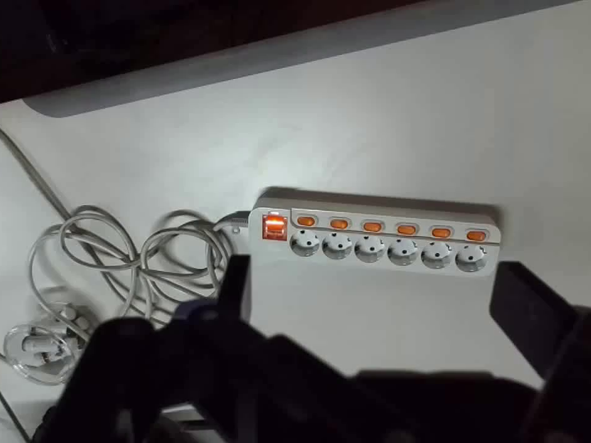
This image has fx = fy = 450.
<question>What depth does the camera see point column 266, row 58 at?</question>
<answer>approximately 53.2 cm</answer>
<question>distance from camera to point column 55, row 184?</question>
<answer>approximately 64.0 cm</answer>
<question>Work out how far point column 399, row 363 is from the camera's viewpoint.</question>
<answer>approximately 70.2 cm</answer>
